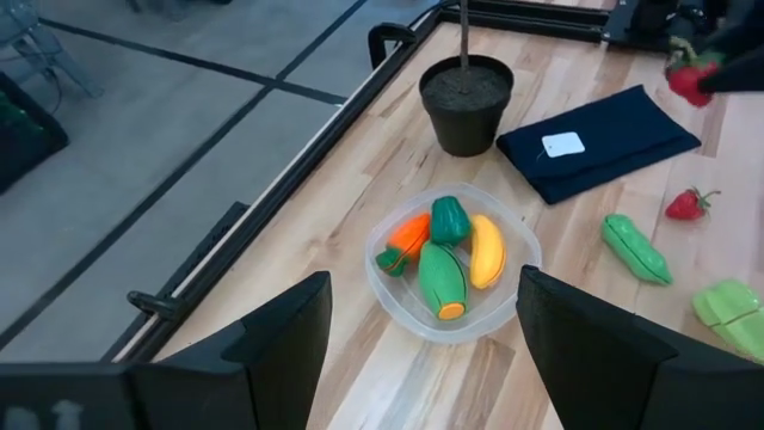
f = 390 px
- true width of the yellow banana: 3.8 centimetres
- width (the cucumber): 4.8 centimetres
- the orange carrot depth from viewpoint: 44.5 centimetres
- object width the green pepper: 4.3 centimetres
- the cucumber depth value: 39.7 centimetres
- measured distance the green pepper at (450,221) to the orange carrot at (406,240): 5.5 centimetres
